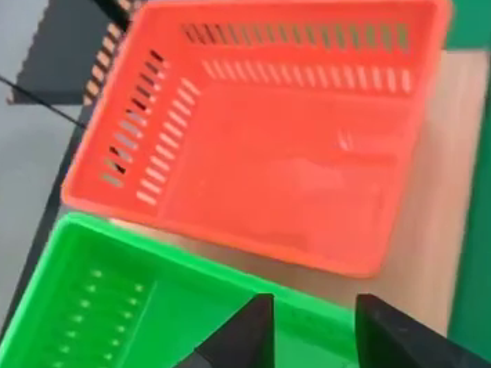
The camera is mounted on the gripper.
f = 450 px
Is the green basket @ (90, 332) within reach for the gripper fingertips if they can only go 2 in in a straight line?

No

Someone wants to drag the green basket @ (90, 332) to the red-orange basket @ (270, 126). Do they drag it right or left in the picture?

Right

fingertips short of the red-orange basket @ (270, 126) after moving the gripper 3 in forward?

Yes

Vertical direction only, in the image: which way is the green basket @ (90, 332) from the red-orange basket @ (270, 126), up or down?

Down

